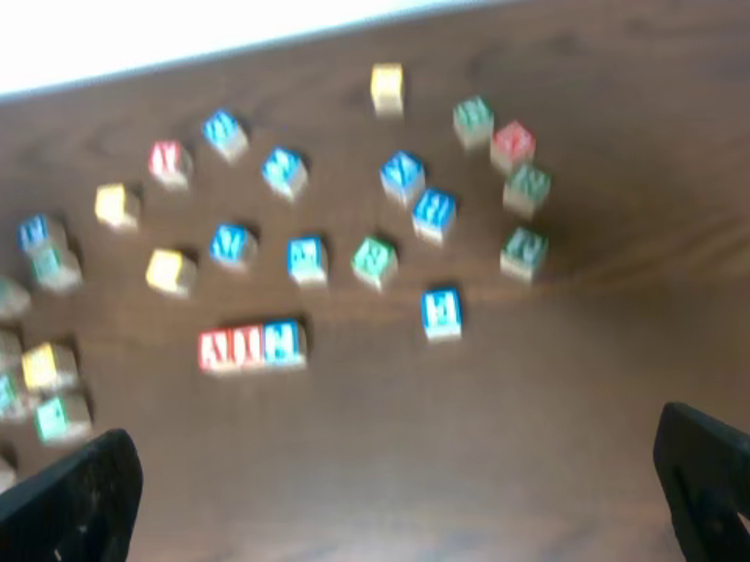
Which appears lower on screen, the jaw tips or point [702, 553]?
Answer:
Point [702, 553]
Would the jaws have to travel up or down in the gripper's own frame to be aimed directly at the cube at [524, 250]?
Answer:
Down
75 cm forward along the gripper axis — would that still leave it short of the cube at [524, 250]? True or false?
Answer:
False
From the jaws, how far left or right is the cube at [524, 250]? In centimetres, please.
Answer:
11.6 cm right
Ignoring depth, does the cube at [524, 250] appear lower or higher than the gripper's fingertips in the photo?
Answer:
Higher
